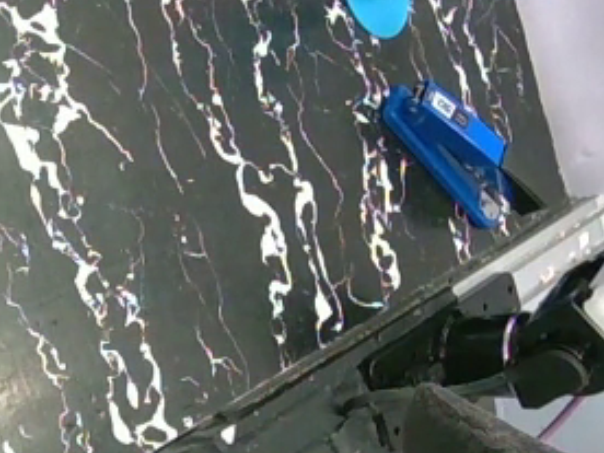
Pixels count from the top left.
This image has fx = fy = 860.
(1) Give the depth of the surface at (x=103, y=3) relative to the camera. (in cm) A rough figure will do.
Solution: 48cm
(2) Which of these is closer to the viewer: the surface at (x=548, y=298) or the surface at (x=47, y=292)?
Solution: The surface at (x=47, y=292)
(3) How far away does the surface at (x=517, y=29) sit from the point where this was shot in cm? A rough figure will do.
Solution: 81cm
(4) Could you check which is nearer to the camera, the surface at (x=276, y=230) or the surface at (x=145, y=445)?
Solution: The surface at (x=145, y=445)
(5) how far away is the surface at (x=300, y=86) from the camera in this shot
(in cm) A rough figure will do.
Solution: 59cm
